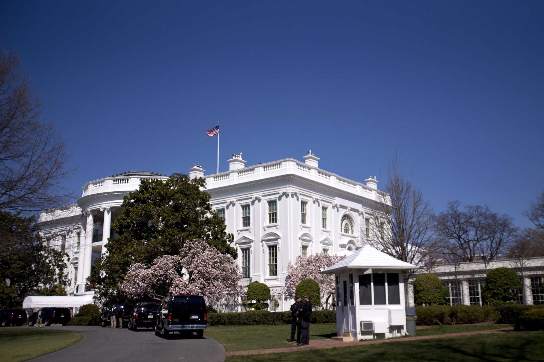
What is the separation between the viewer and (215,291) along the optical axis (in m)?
37.7

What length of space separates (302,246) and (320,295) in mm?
6699

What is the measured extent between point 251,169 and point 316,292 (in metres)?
14.9

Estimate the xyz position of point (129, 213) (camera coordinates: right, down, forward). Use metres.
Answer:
(-10.60, 2.41, 39.56)

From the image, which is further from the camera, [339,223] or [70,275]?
[70,275]

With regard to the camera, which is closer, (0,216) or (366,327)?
(366,327)

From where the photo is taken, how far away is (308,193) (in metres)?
47.2

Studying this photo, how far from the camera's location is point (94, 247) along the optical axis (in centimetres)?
5653

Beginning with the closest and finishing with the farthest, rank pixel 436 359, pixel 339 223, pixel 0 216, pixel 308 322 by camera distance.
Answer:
1. pixel 436 359
2. pixel 308 322
3. pixel 0 216
4. pixel 339 223

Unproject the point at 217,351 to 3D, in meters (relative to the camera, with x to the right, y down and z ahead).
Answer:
(-1.83, 5.73, 17.78)

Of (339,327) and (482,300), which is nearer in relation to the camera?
(339,327)

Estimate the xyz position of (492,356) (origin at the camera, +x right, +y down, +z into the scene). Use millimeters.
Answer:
(5653, 4504, 13586)

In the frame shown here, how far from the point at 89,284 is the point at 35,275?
676 centimetres

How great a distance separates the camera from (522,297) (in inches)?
1662

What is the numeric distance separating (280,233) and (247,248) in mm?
4114

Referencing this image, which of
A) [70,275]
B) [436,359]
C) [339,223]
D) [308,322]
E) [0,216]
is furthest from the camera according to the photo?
[70,275]

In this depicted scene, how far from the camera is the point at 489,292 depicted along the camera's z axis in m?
38.9

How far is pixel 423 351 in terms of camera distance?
15.1 meters

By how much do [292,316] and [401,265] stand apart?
4.60 metres

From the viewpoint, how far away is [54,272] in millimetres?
56594

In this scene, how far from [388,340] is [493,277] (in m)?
23.1

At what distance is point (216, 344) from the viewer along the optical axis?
20422 millimetres

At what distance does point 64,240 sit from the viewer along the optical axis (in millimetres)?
60000
